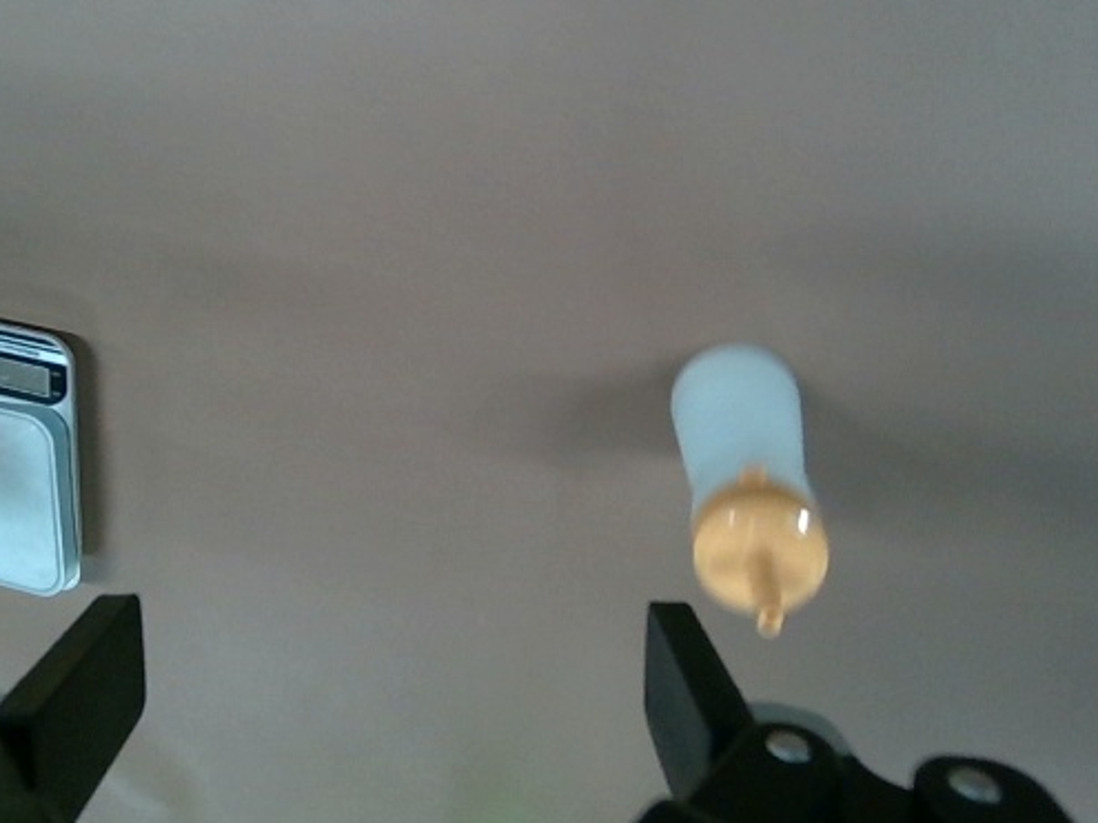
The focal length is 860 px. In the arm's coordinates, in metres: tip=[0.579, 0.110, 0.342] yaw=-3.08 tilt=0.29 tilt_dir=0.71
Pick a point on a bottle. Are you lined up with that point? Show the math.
Bottle: at (746, 449)
Spot straight below the gripper: (574, 241)
Error right in the image ≈ 0.089 m
Error up in the image ≈ -0.070 m
Image right, in the arm's axes = (cos(yaw), sin(yaw)) = (cos(-3.08), sin(-3.08)) = (-0.998, -0.062)
Image up, in the arm's axes = (-sin(yaw), cos(yaw)) = (0.062, -0.998)
Move = error right × image right + error up × image up = 0.089 × (-0.998, -0.062) + (-0.070) × (0.062, -0.998) = (-0.093, 0.064) m
New position = tip + move = (0.579, 0.110) + (-0.093, 0.064) = (0.486, 0.174) m
Distance to move = √((-0.093)² + 0.064²) = 0.113 m
Lined up (within 0.02 m)? 0.113 ≥ 0.02, so no
